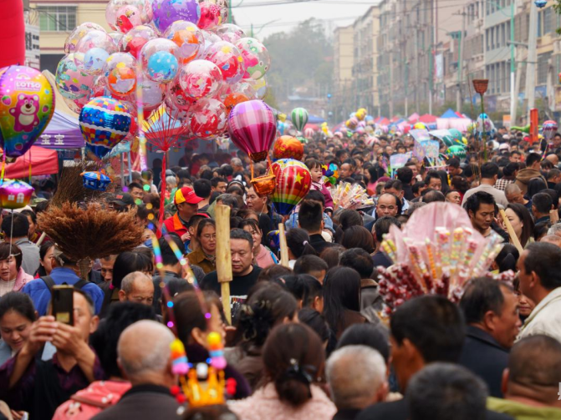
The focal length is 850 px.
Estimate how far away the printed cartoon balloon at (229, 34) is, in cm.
1150.8
